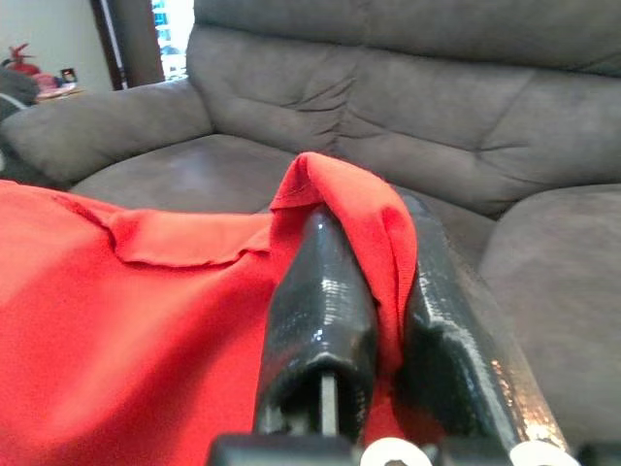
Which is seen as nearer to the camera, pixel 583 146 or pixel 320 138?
pixel 583 146

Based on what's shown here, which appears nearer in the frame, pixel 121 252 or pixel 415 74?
pixel 121 252

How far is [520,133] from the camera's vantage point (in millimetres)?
838

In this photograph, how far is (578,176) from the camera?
0.808m

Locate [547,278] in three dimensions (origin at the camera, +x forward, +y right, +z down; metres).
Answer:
(0.553, 0.339, 0.075)

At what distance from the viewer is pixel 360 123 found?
3.403ft

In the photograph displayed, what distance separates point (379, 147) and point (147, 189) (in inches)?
22.74

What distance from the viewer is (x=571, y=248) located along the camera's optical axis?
600 mm

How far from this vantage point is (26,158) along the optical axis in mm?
973

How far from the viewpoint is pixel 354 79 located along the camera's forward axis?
41.02 inches

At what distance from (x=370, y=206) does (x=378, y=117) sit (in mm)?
988

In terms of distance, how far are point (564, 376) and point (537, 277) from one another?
17.5 centimetres

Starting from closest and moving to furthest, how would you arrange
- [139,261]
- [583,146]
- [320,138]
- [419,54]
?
[139,261]
[583,146]
[419,54]
[320,138]

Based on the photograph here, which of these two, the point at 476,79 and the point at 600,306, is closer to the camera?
the point at 600,306

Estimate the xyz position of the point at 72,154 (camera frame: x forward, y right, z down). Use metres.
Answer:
(0.989, -0.602, -0.179)

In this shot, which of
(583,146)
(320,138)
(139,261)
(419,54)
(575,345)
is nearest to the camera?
(139,261)

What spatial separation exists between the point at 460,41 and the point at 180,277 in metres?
0.943

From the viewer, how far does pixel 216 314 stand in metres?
0.101

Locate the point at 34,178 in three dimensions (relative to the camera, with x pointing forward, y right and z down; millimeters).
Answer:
(1012, -713, -122)

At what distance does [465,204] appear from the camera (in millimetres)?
897

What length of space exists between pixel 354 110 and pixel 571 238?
613mm

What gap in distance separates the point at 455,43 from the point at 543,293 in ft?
2.004

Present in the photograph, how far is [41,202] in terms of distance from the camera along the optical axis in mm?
135
